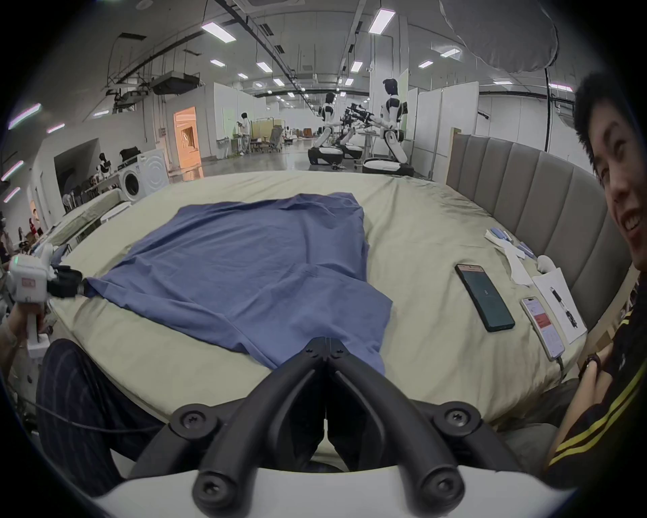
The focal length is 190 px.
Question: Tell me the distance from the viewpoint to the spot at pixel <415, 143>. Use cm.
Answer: 332.6 cm

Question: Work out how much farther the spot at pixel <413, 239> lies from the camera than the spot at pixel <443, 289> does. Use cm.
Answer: 12.9 cm

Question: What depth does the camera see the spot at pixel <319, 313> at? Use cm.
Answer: 23.1 cm

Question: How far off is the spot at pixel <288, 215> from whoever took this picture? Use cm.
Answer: 48.5 cm

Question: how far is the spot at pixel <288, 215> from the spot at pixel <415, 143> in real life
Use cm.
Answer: 423.0 cm

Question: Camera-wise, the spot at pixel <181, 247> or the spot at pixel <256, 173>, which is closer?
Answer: The spot at pixel <181, 247>

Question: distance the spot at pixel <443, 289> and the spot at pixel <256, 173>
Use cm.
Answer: 110.1 cm

